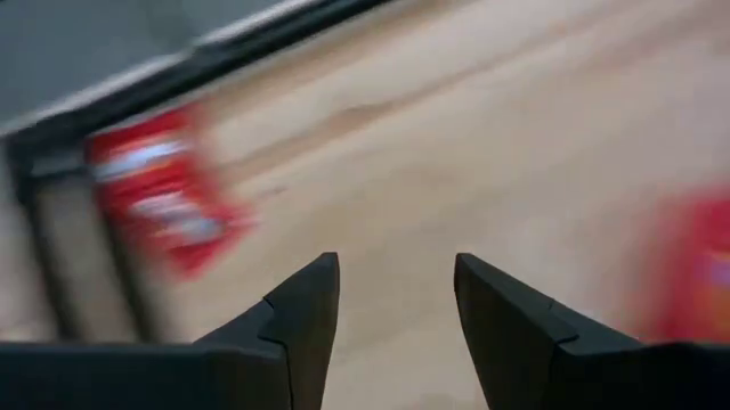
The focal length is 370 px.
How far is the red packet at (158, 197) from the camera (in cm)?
28.1
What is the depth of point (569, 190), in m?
0.295
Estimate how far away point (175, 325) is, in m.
0.284
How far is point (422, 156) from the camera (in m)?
0.304
